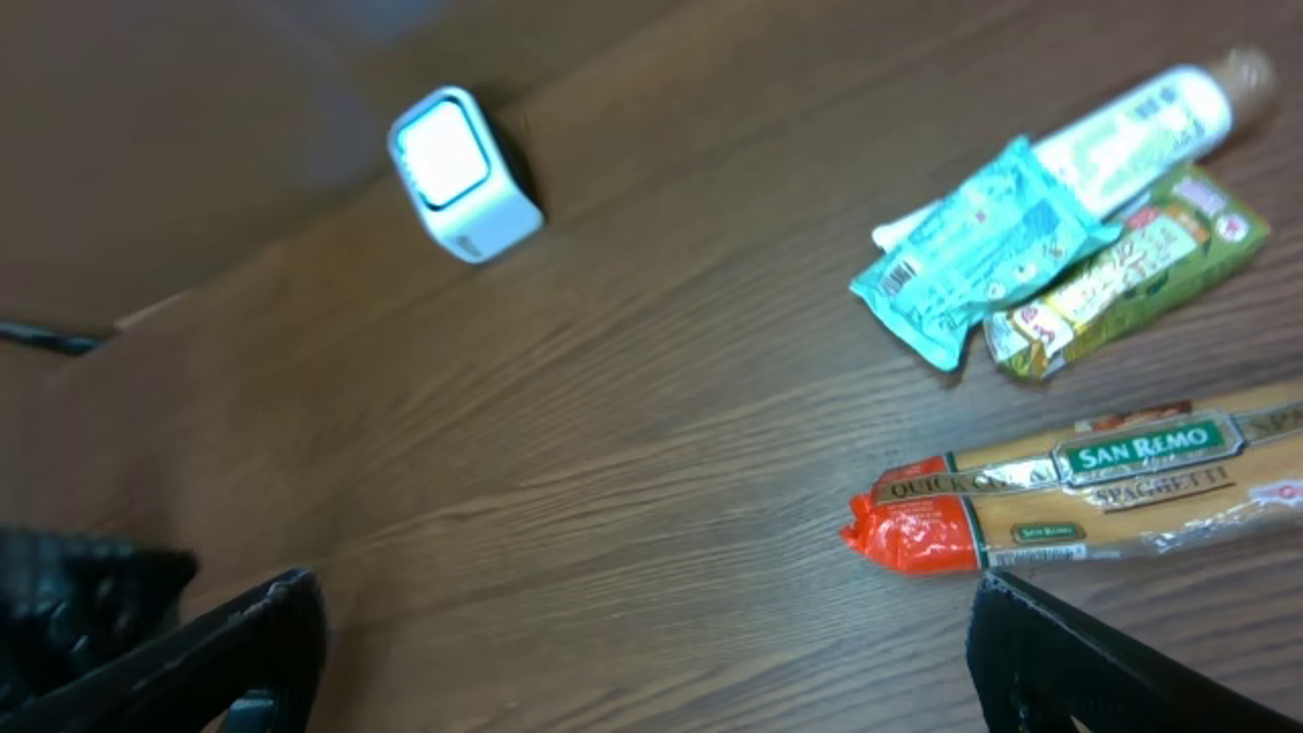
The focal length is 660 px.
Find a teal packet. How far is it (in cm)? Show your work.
Position in the image: (1010, 227)
Opposite edges: (939, 202), (1020, 301)
Size in pixels = √((1020 - 939)² + (301 - 202)²) = 128 px
Physical size ≈ 7.5 cm
Distance from the camera = focal length · physical size / size in pixels = 660 · 7.5 / 128 = 38.7 cm
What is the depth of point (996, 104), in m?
0.446
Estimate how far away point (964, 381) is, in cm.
41.3
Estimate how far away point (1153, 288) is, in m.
0.349
